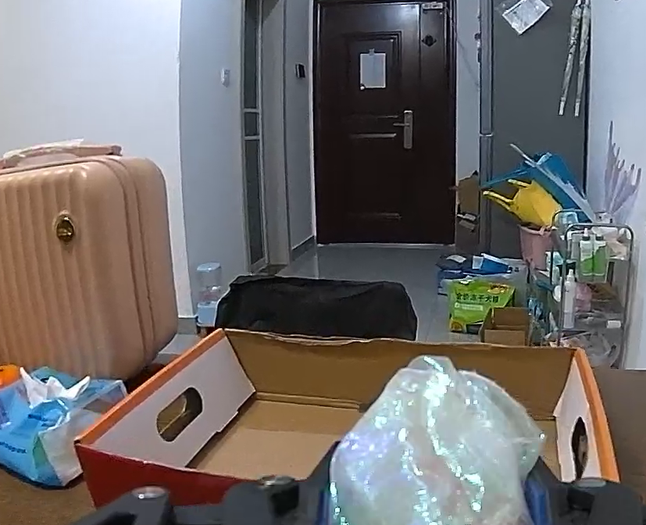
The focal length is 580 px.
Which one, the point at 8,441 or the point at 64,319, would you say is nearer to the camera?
the point at 8,441

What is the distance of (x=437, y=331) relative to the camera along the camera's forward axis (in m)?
2.802

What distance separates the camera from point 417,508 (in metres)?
0.098

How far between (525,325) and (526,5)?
5.530ft

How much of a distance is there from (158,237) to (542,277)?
2073 millimetres

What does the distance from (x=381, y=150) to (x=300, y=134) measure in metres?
0.698

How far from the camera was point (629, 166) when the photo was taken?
1.910 m

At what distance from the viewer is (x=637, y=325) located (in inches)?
68.45

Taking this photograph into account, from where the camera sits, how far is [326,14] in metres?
4.650

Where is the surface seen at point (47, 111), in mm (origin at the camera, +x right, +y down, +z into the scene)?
(-1564, -855, 2922)

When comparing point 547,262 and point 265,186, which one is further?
point 265,186

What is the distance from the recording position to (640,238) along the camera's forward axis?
69.76 inches

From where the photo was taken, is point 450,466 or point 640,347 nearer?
point 450,466

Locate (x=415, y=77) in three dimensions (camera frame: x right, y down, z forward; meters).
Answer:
(0.713, -1.534, 4.606)

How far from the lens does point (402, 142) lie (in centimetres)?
475.9

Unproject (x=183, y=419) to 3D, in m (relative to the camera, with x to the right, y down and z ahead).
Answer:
(-0.120, 0.127, 0.465)

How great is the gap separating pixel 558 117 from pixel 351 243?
2586 millimetres

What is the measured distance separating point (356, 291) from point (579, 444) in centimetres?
96.7

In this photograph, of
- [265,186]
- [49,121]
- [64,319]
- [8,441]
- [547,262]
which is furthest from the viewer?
[265,186]

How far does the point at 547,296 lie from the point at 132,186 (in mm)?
1993

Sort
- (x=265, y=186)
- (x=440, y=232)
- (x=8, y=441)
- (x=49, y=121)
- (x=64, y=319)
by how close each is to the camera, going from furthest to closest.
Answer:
(x=440, y=232) → (x=265, y=186) → (x=49, y=121) → (x=64, y=319) → (x=8, y=441)

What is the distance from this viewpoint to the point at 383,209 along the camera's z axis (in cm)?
492.5

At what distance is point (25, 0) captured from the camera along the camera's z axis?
2827mm
